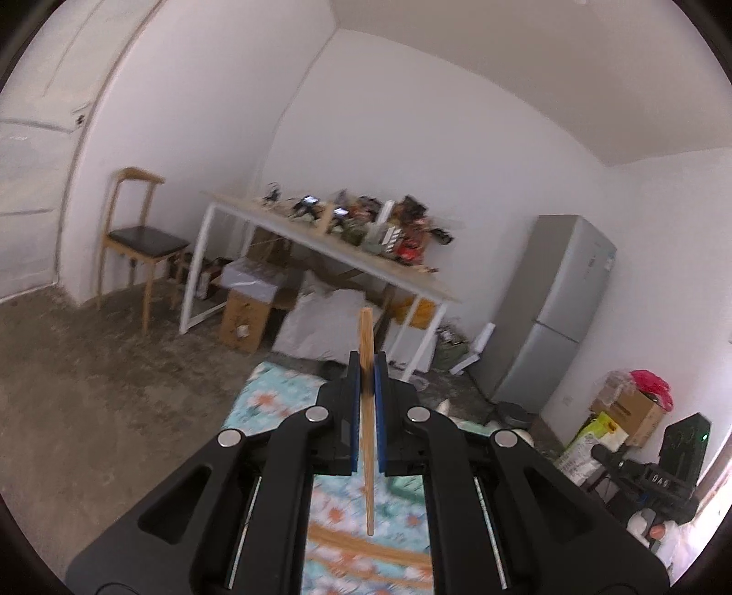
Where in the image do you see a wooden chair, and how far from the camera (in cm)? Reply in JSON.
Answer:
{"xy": [137, 239], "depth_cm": 99.5}

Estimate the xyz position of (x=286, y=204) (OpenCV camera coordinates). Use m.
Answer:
(-0.499, -0.529, 1.621)

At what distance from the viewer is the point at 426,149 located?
2205 mm

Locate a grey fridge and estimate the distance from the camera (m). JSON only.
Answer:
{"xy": [557, 311], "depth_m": 1.797}

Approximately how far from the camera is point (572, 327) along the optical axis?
5.979ft

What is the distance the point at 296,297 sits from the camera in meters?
1.551

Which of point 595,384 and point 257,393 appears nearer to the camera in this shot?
point 257,393

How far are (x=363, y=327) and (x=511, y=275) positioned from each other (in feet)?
8.607

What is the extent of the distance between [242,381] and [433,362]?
59.90 inches

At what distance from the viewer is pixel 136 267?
50.73 inches

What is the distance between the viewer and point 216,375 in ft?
3.622

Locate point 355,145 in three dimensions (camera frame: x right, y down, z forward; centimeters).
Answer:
(-11.1, -127.3, 222.7)

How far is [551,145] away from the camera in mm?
2103

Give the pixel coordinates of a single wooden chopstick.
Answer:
(368,457)

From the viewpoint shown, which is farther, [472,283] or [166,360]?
[472,283]

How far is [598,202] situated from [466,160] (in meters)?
1.611

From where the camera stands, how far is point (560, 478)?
4.8cm

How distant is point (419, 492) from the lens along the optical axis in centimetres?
34.4

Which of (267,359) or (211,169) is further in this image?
(211,169)

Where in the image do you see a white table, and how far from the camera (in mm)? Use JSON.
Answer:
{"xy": [320, 248], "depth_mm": 1119}

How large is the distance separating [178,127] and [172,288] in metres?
1.049
